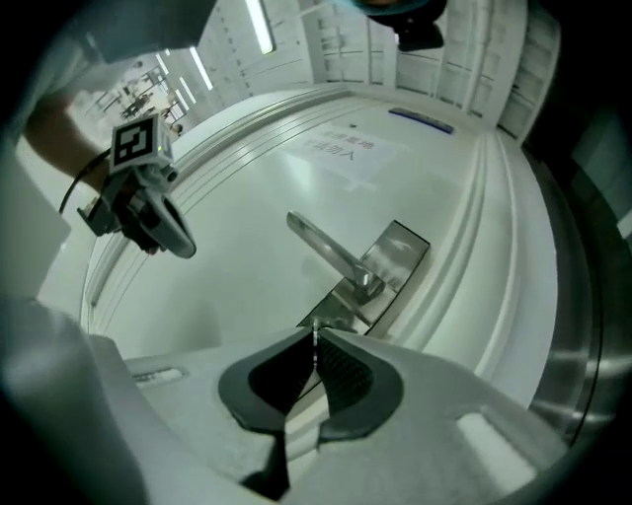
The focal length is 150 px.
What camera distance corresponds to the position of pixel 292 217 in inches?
6.69

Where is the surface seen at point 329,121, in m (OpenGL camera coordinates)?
(0.045, 0.487, -0.452)

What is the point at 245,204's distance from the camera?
30.3 centimetres

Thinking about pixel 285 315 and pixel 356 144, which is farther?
pixel 356 144

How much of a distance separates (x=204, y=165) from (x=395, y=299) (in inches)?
30.47

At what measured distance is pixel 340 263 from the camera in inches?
5.64

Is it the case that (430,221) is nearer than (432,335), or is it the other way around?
(432,335)

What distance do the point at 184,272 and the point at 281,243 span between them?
233 mm

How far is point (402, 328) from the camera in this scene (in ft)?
0.463

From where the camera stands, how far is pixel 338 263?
0.144 meters

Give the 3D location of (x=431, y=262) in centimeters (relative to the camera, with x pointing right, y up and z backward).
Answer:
(16.1, -1.6, -18.1)

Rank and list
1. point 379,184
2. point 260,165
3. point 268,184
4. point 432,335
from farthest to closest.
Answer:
point 260,165 → point 268,184 → point 379,184 → point 432,335

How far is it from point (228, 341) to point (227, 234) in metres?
0.199

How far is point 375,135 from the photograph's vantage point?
0.360 meters

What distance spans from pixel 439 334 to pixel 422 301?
0.146ft

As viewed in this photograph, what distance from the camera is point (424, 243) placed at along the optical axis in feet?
0.644

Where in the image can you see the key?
(314, 333)

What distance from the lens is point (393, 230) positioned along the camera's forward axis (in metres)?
0.215
